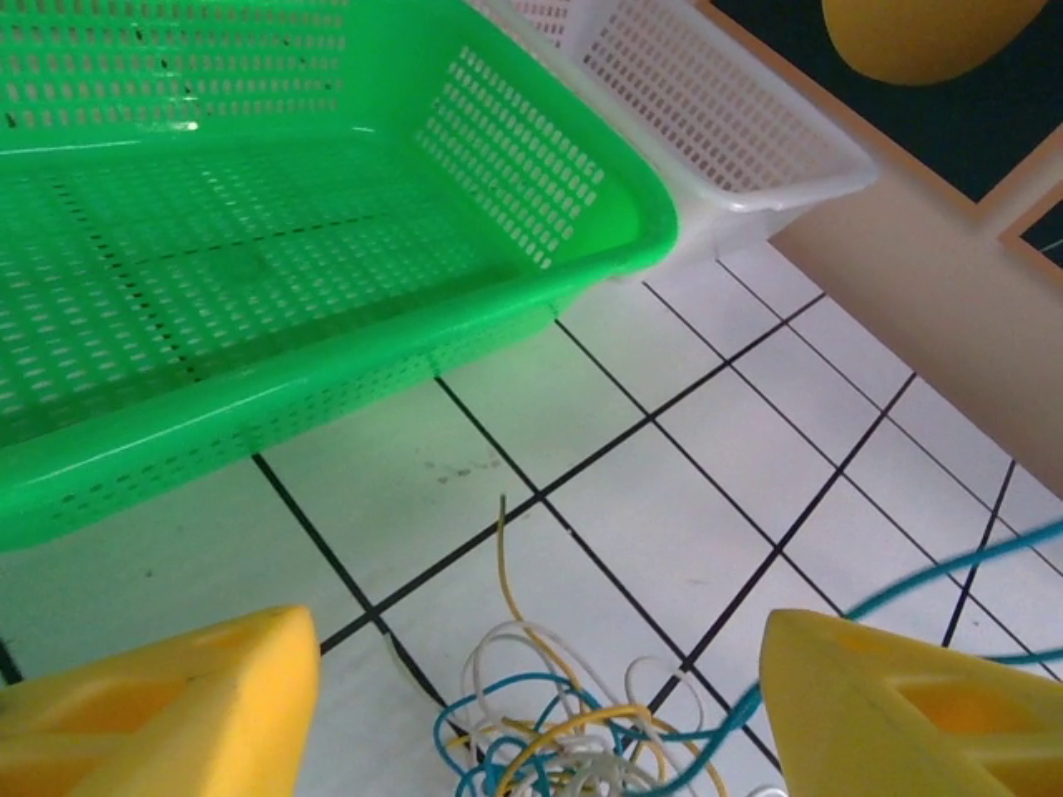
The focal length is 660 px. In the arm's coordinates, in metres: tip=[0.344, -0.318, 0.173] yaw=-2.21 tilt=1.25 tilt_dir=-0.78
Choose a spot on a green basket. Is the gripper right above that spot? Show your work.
Green basket: pixel (278, 211)
Where the gripper would land: below the picture
Gap right in the picture ≈ -0.091 m
Gap up in the picture ≈ 0.282 m
Picture right, in the arm's axes = (cos(yaw), sin(yaw)) = (cos(-2.21), sin(-2.21)) = (-0.597, -0.803)
Picture up, in the arm's axes = (-sin(yaw), cos(yaw)) = (0.803, -0.597)
Move = gap right * picture right + gap up * picture up = -0.091 * (-0.597, -0.803) + 0.282 * (0.803, -0.597) = (0.281, -0.095) m
New position = tip + move = (0.344, -0.318) + (0.281, -0.095) = (0.625, -0.413) m
Length of the move = sqrt(0.281^2 + (-0.095)^2) = 0.297 m
Lined up (within 0.02 m)? 0.297 >= 0.02, so no
